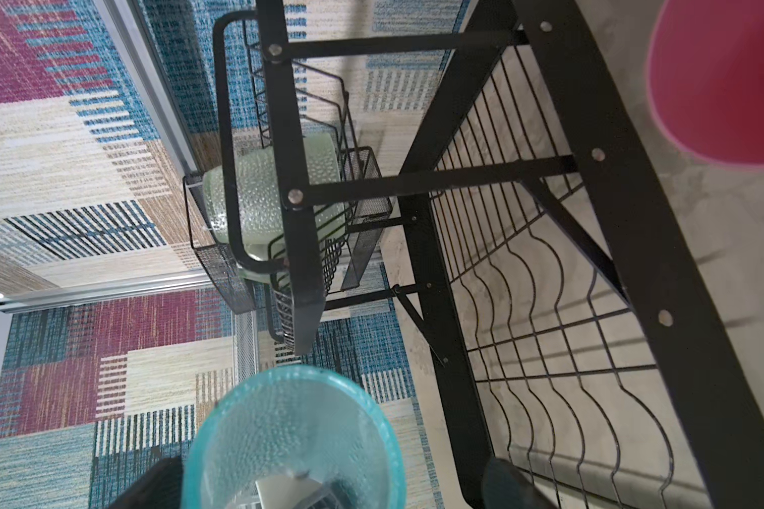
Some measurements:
The lateral offset of the opaque pink cup at [733, 77] from the gripper fingertips is 15.5 centimeters to the right.
According to the wrist camera, the opaque pink cup at [733, 77] sits relative to the claw's center line at 9.4 centimeters up.
